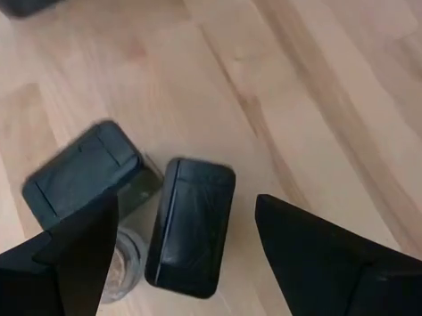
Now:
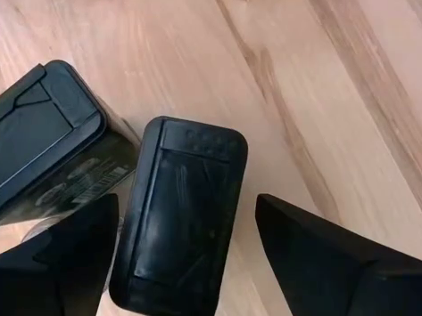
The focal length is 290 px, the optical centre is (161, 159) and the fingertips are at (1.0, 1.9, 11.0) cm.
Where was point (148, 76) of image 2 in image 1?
[164, 119]
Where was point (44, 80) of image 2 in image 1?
[99, 134]
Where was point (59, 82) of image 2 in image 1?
[109, 135]
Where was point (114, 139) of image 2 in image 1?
[144, 171]
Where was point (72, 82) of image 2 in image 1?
[117, 135]
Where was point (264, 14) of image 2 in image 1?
[254, 70]
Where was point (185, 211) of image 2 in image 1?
[195, 220]
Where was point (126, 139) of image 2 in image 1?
[152, 171]
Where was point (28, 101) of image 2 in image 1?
[88, 148]
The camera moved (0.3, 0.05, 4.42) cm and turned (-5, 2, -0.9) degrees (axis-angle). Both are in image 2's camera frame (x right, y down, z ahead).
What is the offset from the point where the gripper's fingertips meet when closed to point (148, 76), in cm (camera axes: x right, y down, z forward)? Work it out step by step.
In image 1: (164, 119)
Lens distortion: small
Corrected for the turn = (164, 119) rotated by (5, -2, 0.9) degrees = (155, 93)
Shift in y = 93 - 76 = 17 px
Pixels from centre = 93 - 159 = -66 px
Depth = (focal length * move down - pixels from centre * move ahead) / shift = (290 * 0.05 - (-66) * 4.42) / 17 = (14.5 - (-291.72)) / 17 = 306.22 / 17 = 18.0 cm
Right of the camera = (x - centre x) * depth / focal length = (148 - 161) * 18.0 / 290 = -0.8 cm
Down from the camera = (y - centre y) * depth / focal length = (76 - 159) * 18.0 / 290 = -5.2 cm
From the fingertips = (right, down, depth) - fingertips = (-0.8, -5.2, 18.0) - (1.0, 1.9, 11.0) = (-1.8, -7.1, 7.0) cm
Between the fingers? no
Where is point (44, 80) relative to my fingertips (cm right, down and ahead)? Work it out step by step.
In image 1: (99, 134)
Lens distortion: small
Corrected for the turn = (99, 134) rotated by (5, -2, 0.9) degrees = (88, 107)
Shift in x = 88 - 44 = 44 px
Pixels from centre = 88 - 161 = -73 px
Depth = (focal length * move right - pixels from centre * move ahead) / shift = (290 * 0.3 - (-73) * 4.42) / 44 = (87 - (-322.66)) / 44 = 409.66 / 44 = 9.3 cm
Right of the camera = (x - centre x) * depth / focal length = (44 - 161) * 9.3 / 290 = -3.8 cm
Down from the camera = (y - centre y) * depth / focal length = (80 - 159) * 9.3 / 290 = -2.5 cm
From the fingertips = (right, down, depth) - fingertips = (-3.8, -2.5, 9.3) - (1.0, 1.9, 11.0) = (-4.8, -4.4, -1.7) cm
Between the fingers? no
